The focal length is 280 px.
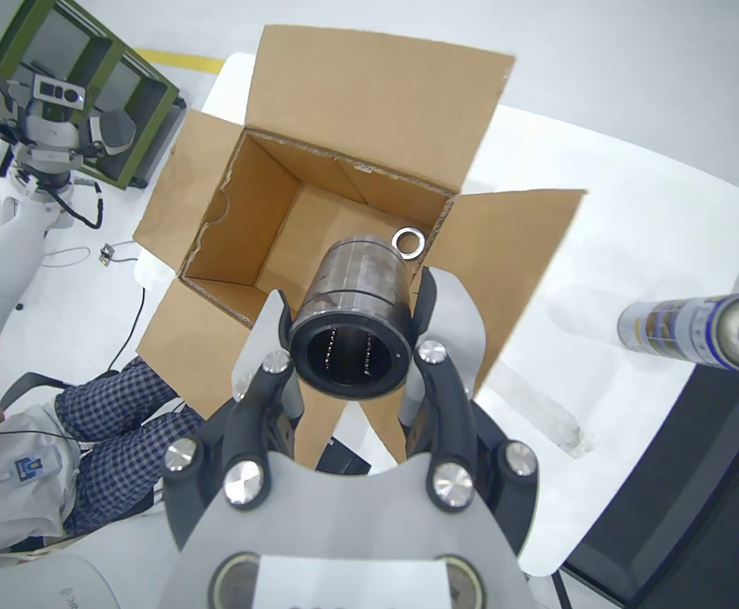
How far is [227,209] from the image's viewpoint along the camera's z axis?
0.401 meters

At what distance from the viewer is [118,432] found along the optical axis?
2.462ft

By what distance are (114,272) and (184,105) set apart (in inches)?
43.21

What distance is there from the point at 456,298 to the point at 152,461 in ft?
3.013

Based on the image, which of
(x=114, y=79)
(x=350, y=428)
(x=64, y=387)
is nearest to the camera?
(x=350, y=428)

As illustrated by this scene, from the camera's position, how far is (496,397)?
383mm

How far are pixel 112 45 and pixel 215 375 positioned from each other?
1686 millimetres

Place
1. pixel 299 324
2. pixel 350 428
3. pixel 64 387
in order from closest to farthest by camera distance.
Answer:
pixel 299 324 → pixel 350 428 → pixel 64 387

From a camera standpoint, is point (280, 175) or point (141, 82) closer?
point (280, 175)

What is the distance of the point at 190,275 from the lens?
0.396m

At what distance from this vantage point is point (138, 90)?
1.467 meters

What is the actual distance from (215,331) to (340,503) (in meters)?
0.342

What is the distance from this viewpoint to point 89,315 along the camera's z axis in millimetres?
1606

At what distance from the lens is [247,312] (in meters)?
0.370

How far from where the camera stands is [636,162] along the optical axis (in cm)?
34.0

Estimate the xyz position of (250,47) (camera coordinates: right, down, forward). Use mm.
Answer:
(-612, -1426, 1496)

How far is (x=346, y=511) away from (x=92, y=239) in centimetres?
239.2

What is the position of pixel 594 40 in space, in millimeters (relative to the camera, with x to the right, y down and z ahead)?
(954, -1016, 943)

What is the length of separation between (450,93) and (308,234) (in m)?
0.316

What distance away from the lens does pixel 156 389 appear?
746mm

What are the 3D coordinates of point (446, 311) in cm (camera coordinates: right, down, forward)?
(3.0, 0.6, 9.2)

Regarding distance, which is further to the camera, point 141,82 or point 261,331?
point 141,82

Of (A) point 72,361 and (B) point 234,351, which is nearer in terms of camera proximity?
(B) point 234,351
